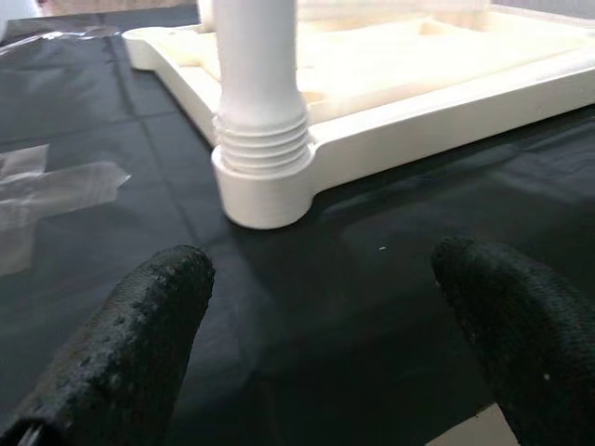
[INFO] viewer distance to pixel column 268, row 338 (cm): 16.3
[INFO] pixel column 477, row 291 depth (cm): 8.1
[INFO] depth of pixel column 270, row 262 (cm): 19.3
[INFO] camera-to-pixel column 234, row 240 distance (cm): 20.5
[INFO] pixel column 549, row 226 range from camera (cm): 21.5
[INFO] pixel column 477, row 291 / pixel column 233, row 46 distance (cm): 13.4
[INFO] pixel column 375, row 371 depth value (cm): 15.3
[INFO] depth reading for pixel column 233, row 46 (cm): 15.7
